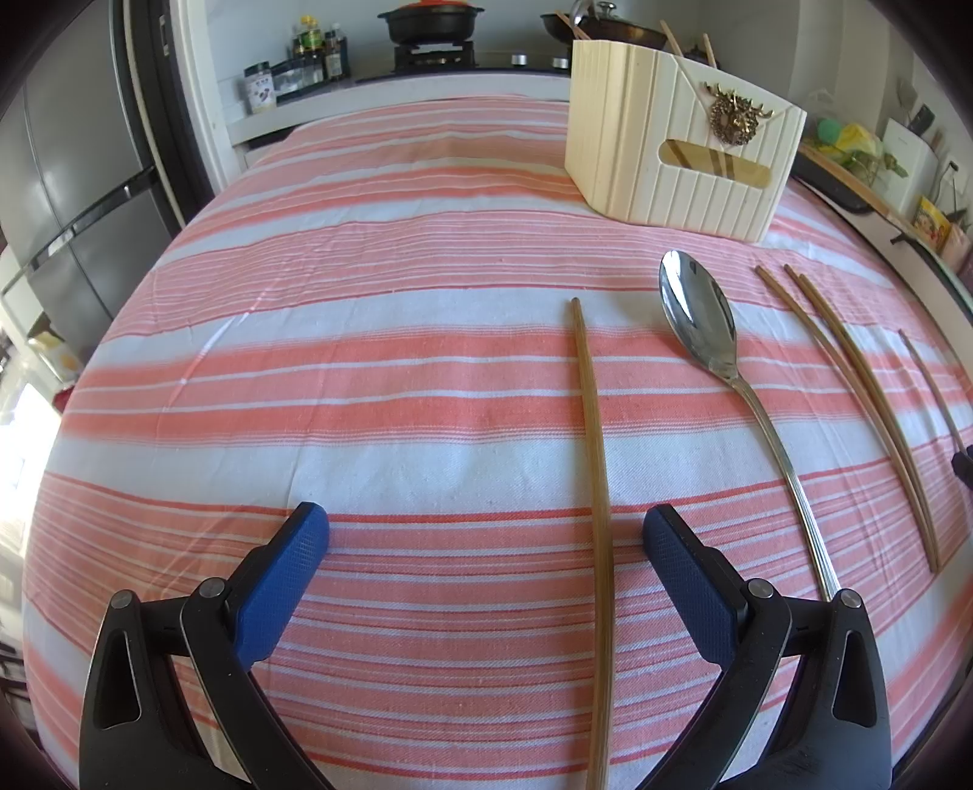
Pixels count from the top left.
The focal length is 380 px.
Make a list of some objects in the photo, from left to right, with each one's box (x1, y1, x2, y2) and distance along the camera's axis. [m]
1. striped tablecloth: [25, 97, 973, 788], 0.158 m
2. white knife block: [565, 40, 806, 242], 0.153 m
3. wooden chopstick: [571, 298, 615, 790], 0.097 m
4. silver metal spoon: [659, 250, 840, 601], 0.146 m

